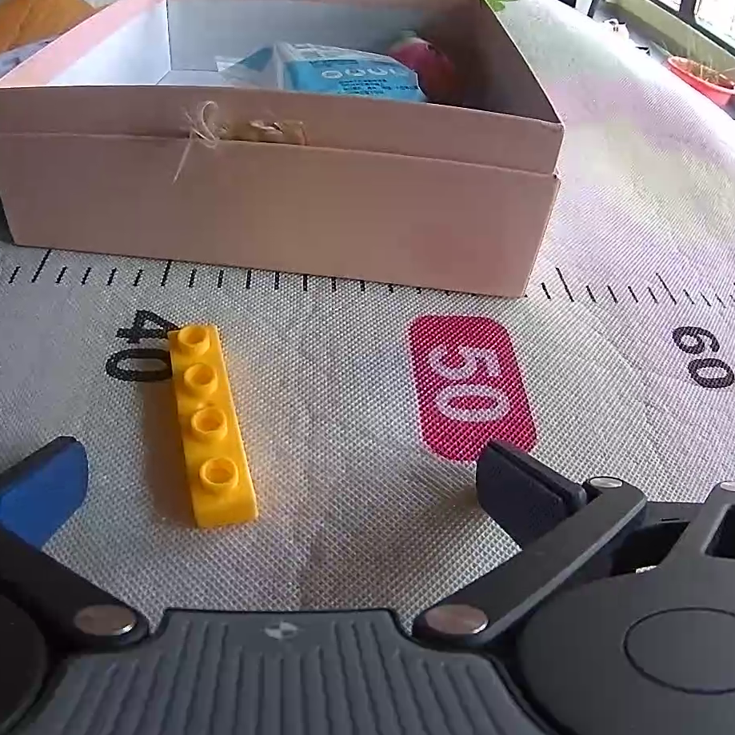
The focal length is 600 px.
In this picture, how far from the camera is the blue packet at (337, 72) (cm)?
Around 24.6 centimeters

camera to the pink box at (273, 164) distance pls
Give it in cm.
Around 18.8 centimeters

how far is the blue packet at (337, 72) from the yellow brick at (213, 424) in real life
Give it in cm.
Around 16.6 centimeters

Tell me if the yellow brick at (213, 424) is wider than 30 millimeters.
No

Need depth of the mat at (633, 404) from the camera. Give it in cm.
Around 16.9 centimeters

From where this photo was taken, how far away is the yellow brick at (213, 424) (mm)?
Around 154 millimeters

